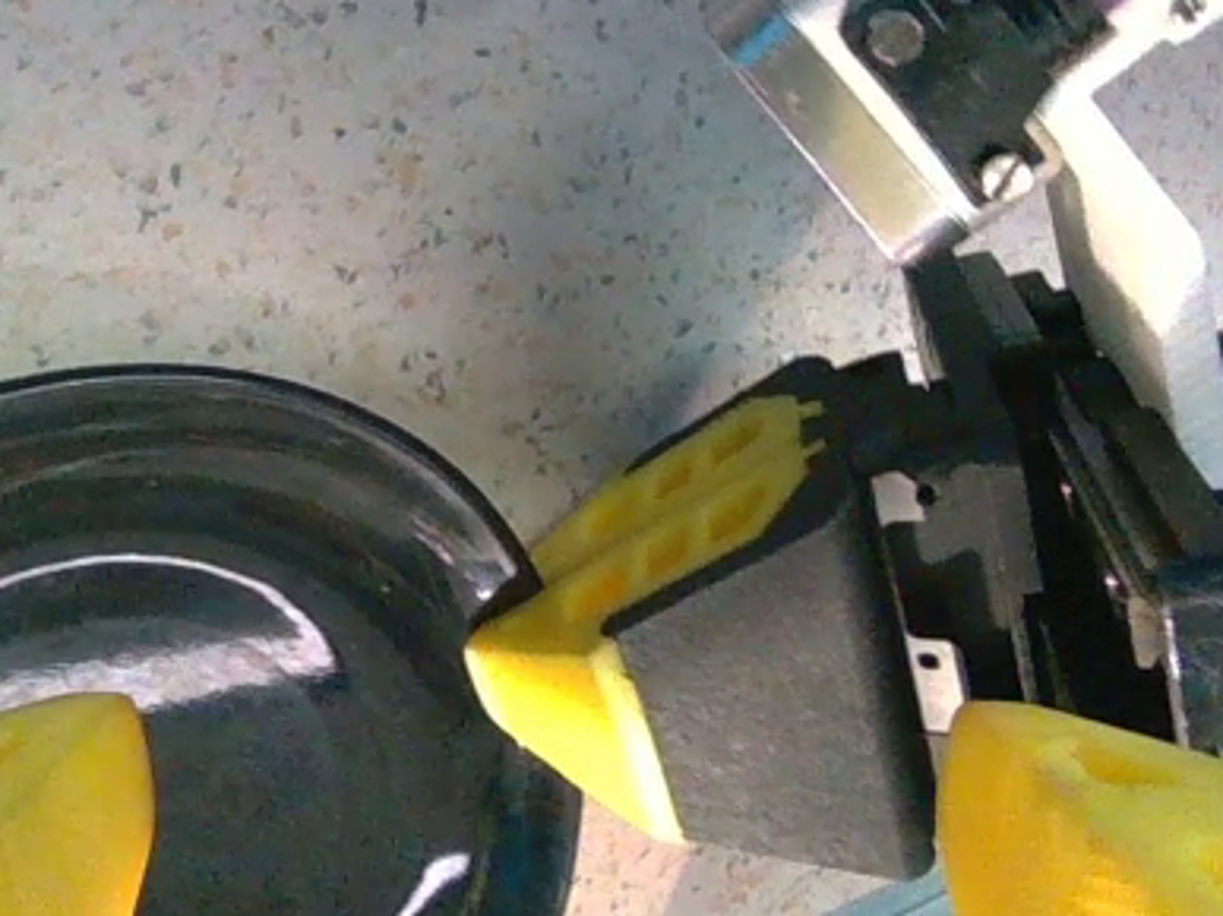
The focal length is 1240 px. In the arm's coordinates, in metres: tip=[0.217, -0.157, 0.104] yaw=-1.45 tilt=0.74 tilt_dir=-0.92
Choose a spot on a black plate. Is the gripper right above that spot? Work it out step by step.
Black plate: pixel (213, 544)
Spot straight below the gripper: (140, 514)
Gap right in the image: about 0.010 m
Gap up in the image: about -0.006 m
Image right, in the arm's axes = (cos(yaw), sin(yaw)) = (cos(-1.45), sin(-1.45)) = (0.121, -0.993)
Image up, in the arm's axes = (-sin(yaw), cos(yaw)) = (0.993, 0.121)
Move = gap right * image right + gap up * image up = 0.010 * (0.121, -0.993) + (-0.006) * (0.993, 0.121) = (-0.005, -0.011) m
New position = tip + move = (0.217, -0.157) + (-0.005, -0.011) = (0.212, -0.168) m
Length of the move = sqrt((-0.005)^2 + (-0.011)^2) = 0.012 m
Lined up (within 0.02 m)? 0.012 < 0.02, so yes
